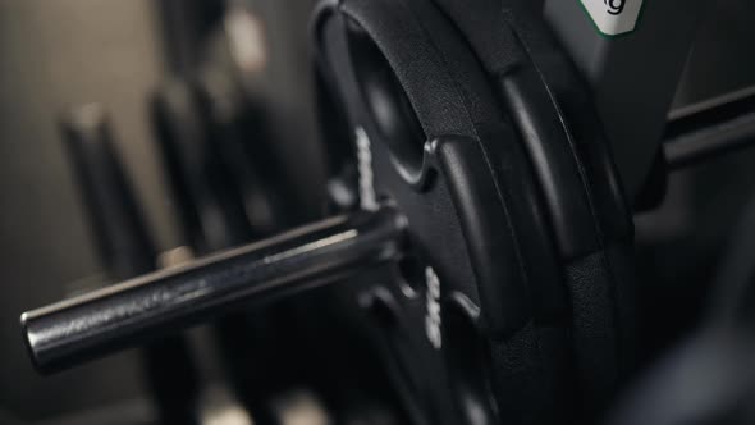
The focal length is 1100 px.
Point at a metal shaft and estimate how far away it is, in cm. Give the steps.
Position in the image: (209, 289)
Opposite edges: (28, 347), (401, 228)
Size in pixels = sqrt((401 - 28)^2 + (347 - 228)^2) = 392 px
Physical size: about 26.0 cm
Distance from the camera = focal length * physical size / size in pixels = 1100 * 26.0 / 392 = 73.0 cm
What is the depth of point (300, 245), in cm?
75.5
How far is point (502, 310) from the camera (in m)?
0.648
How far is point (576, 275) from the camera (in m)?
0.660
